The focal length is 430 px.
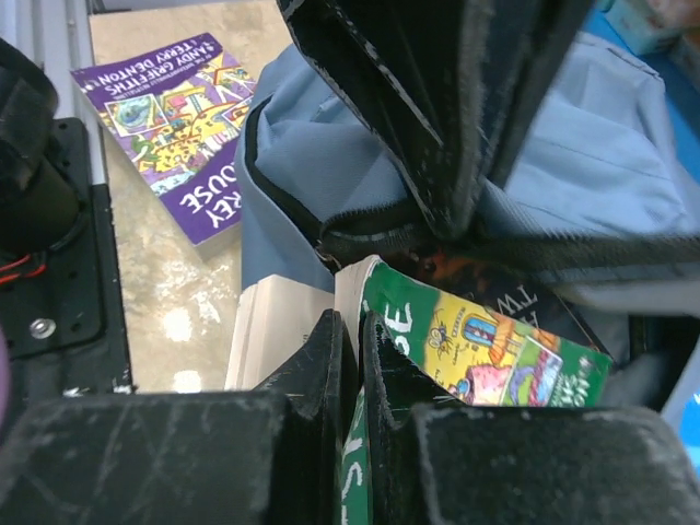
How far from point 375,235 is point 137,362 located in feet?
0.745

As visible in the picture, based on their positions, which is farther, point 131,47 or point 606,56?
point 131,47

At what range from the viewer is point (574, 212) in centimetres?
25.3

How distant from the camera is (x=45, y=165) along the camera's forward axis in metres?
0.273

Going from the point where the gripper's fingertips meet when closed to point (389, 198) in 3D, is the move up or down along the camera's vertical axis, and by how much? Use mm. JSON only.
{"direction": "up", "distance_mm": 42}

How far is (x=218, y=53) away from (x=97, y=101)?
0.382ft

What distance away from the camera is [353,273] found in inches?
5.59

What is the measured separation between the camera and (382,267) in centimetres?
14.0

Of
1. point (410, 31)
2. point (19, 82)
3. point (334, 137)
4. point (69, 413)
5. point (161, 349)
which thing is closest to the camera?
point (69, 413)

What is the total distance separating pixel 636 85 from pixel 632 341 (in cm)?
21.8

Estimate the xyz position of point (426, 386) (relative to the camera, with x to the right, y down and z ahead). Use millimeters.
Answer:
(13, 23, 84)

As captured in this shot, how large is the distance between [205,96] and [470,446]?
0.404 metres

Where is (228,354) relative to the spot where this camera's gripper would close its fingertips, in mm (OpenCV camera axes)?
(-90, 42, 152)

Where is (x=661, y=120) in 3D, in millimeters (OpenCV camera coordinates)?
(235, -116, 331)

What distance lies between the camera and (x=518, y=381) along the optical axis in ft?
0.554

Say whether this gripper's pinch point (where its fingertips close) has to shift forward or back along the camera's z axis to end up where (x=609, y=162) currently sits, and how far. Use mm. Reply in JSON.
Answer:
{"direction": "forward", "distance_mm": 105}

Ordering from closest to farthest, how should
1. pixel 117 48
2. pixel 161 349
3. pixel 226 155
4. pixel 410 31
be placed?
pixel 410 31 < pixel 161 349 < pixel 226 155 < pixel 117 48

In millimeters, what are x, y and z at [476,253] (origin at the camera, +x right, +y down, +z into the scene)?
(34, -5, 125)

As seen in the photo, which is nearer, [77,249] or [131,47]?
[77,249]

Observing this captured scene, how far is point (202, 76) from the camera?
1.256ft

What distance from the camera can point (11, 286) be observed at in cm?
29.7

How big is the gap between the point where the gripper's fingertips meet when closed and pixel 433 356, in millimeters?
30

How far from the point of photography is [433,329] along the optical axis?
153 millimetres

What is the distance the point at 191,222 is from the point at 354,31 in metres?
0.248

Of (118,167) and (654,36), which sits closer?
(118,167)

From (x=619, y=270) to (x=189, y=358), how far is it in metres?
0.274

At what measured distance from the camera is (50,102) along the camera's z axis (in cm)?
24.8
